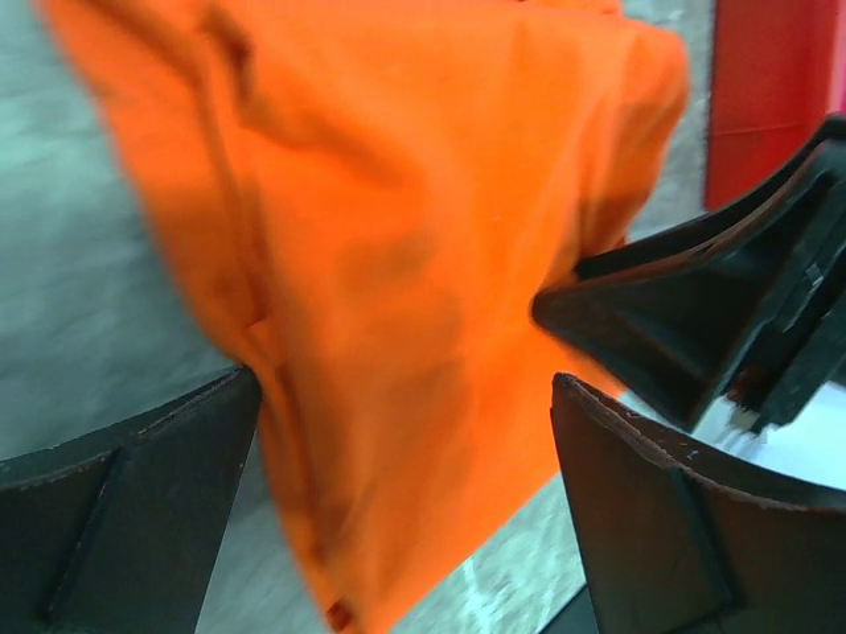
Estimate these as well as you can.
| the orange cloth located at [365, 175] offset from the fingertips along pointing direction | 3.9 centimeters |
